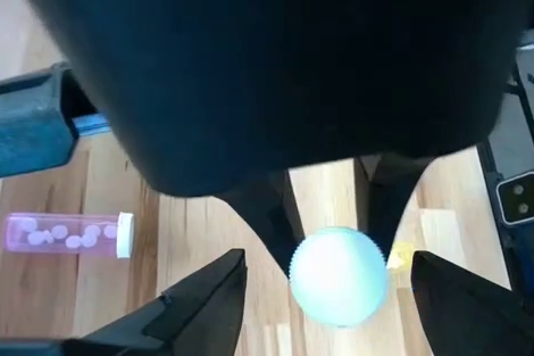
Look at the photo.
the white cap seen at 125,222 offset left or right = Left 11.5 cm
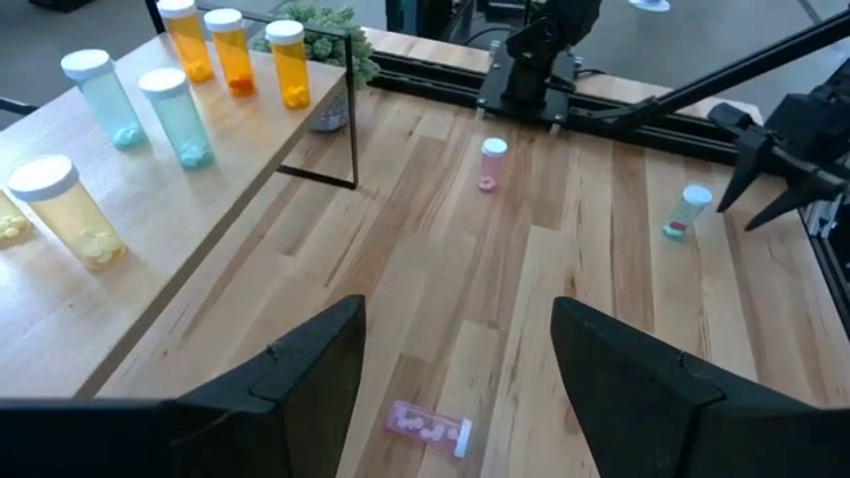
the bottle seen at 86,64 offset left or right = Left 22.2 cm
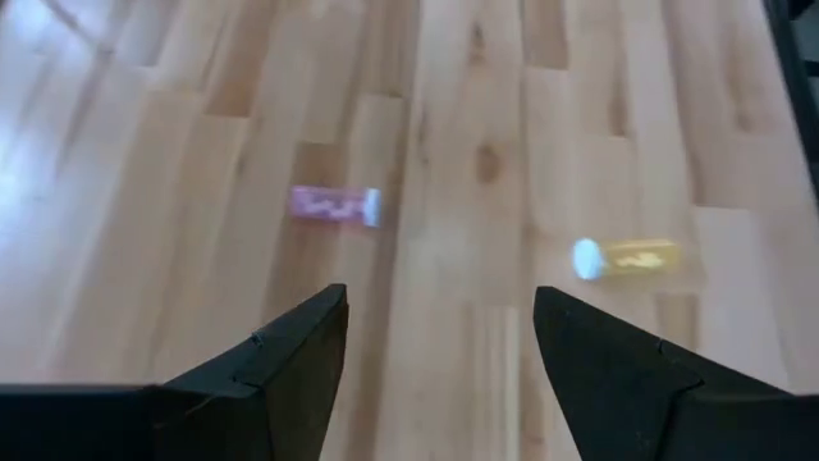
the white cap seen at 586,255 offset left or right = Right 10.9 cm
